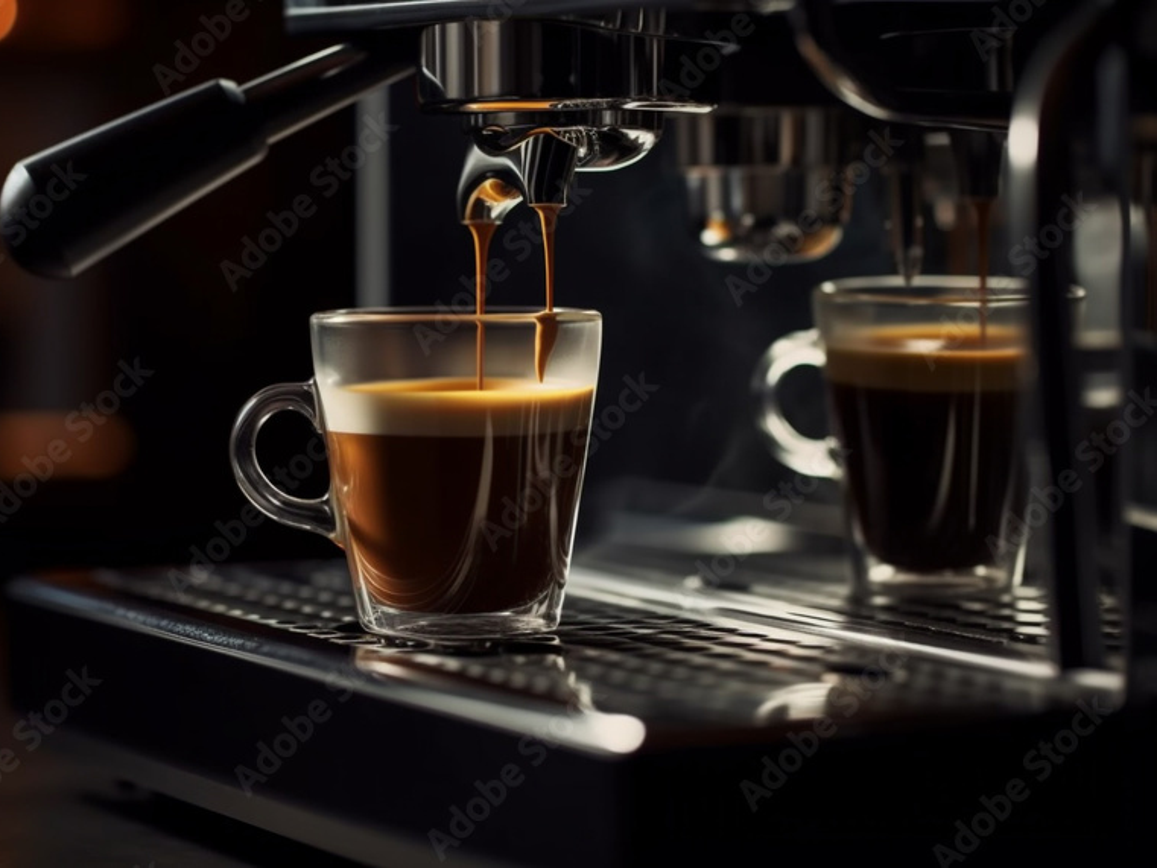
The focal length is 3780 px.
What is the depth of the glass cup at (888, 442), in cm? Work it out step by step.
Edge pixels: (892, 276), (892, 591)
Physical size ≈ 7.9 cm
Apparent size = 591 - 276 = 315 px
Depth = focal length × physical size / apparent size = 3780 × 7.9 / 315 = 94.8 cm
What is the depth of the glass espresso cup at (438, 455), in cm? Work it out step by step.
Edge pixels: (228, 455), (587, 455)
Physical size ≈ 8.3 cm
Apparent size = 587 - 228 = 359 px
Depth = focal length × physical size / apparent size = 3780 × 8.3 / 359 = 87.4 cm
